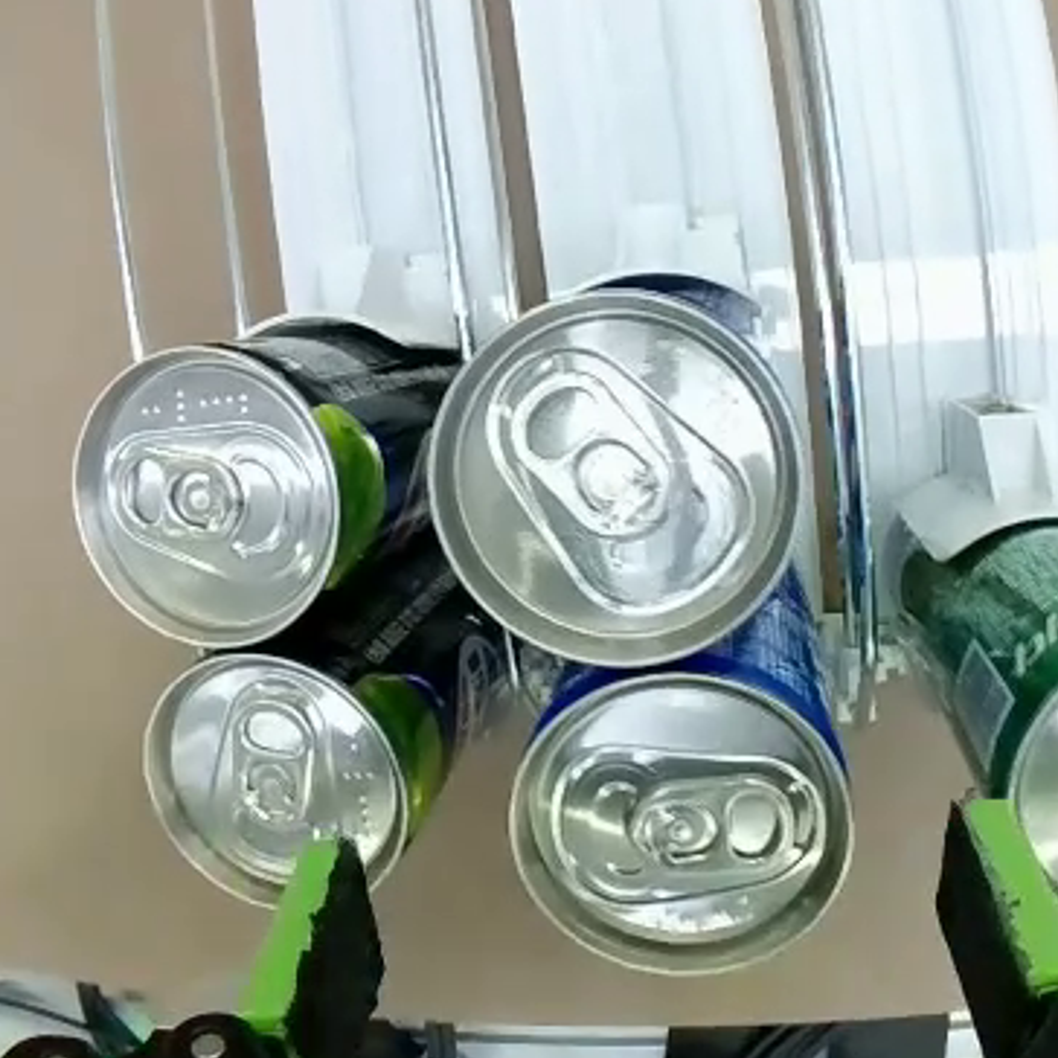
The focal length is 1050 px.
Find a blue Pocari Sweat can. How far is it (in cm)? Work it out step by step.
Location: (681, 806)
Endpoints: (521, 873), (836, 738)
Size in pixels = √((836 − 521)² + (873 − 738)²) = 343 px
Actual size ≈ 5.2 cm
Distance from the camera = focal length × actual size ÷ size in pixels = 1050 × 5.2 ÷ 343 = 15.9 cm
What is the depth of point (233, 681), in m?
0.179
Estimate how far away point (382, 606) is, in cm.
20.7
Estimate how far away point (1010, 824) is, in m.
0.131
